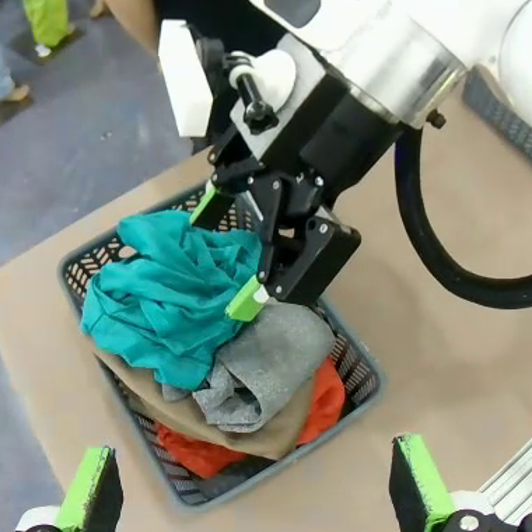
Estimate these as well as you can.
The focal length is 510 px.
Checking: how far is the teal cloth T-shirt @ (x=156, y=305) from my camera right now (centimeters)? 39.8 cm
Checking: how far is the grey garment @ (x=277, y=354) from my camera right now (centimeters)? 43.1 cm
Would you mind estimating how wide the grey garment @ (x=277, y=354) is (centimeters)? 6.9 cm
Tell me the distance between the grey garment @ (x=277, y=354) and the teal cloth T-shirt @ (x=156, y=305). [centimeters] 11.4 cm
